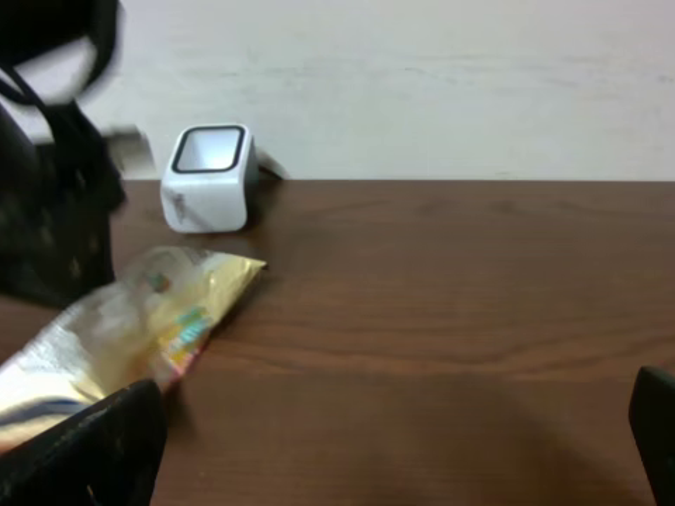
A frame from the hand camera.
For alignment with the packet, what lateral step should the arm take (cm)?
Answer: From here, 16.6cm left.
How far does the packet lie from the point of view of this shot (cm)?
Answer: The packet sits about 28.9cm away.
